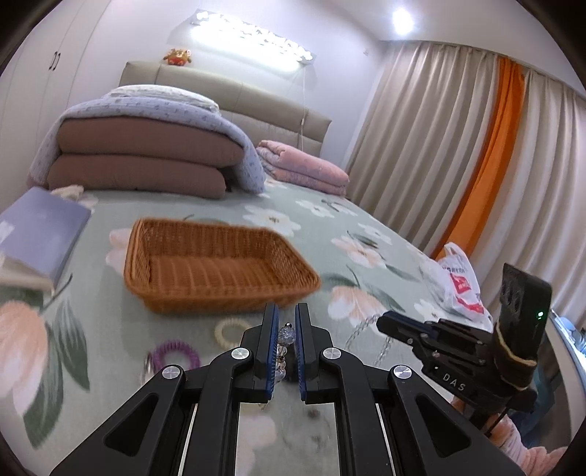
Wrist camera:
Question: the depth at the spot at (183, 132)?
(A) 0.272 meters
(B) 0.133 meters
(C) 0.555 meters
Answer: C

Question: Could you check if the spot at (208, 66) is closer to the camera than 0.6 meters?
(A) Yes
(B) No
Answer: B

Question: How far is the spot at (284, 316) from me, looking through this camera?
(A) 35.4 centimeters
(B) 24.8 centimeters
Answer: A

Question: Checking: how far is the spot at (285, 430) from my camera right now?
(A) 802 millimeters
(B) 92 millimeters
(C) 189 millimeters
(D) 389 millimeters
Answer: C

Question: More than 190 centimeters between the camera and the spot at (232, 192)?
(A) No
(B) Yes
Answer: A

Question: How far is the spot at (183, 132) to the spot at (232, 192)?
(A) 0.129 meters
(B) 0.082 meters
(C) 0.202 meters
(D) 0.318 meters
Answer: D

